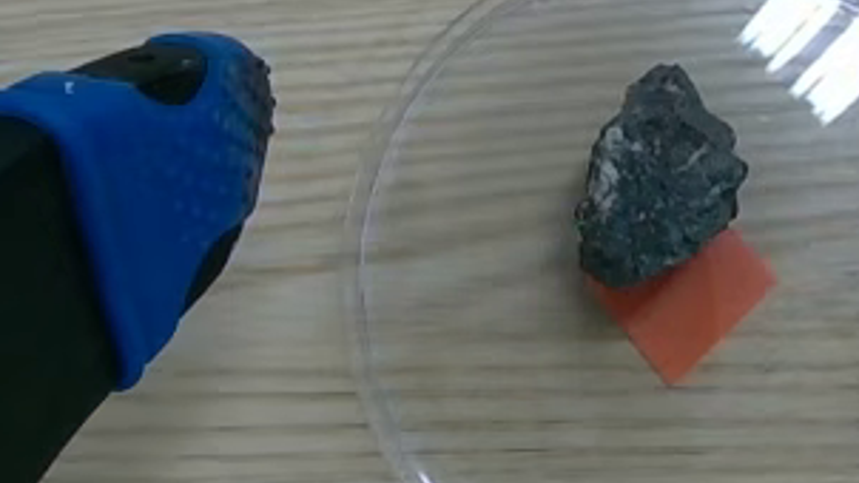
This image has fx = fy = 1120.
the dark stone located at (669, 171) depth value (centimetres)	14.8
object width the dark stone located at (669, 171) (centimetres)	2.5
